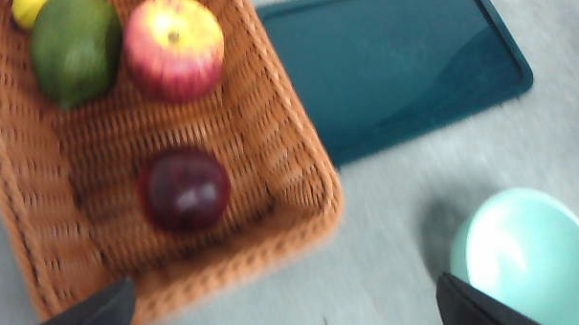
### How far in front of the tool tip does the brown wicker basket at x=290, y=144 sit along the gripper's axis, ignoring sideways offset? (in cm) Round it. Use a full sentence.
For the fingertips to be even with the brown wicker basket at x=290, y=144, the arm must advance 20 cm.

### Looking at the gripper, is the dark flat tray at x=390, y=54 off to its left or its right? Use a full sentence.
To center on the dark flat tray at x=390, y=54, the arm must translate right.

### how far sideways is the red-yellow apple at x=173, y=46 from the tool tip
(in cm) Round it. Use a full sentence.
The side offset from the fingertips to the red-yellow apple at x=173, y=46 works out to 8 cm to the left.

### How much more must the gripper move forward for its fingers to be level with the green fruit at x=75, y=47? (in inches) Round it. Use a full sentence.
The approach depth from the fingertips to the green fruit at x=75, y=47 is about 8 in.

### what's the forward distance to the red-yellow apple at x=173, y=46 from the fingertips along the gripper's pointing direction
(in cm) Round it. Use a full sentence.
Looking down the gripper's axis, the fingertips are behind the red-yellow apple at x=173, y=46 by 20 cm.

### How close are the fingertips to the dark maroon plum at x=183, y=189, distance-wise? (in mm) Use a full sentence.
The distance from the fingertips to the dark maroon plum at x=183, y=189 is 161 mm.

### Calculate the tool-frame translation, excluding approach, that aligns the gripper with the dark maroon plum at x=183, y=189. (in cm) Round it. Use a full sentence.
In the tool frame, pointing the fingers straight at the dark maroon plum at x=183, y=189 calls for a shift of 7 cm to the left and 3 cm down.

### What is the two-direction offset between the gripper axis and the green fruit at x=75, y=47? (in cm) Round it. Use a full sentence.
Aligning the claw with the green fruit at x=75, y=47 in gripper coordinates takes 14 cm to the left and 5 cm up.

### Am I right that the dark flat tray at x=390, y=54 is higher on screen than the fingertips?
Yes.

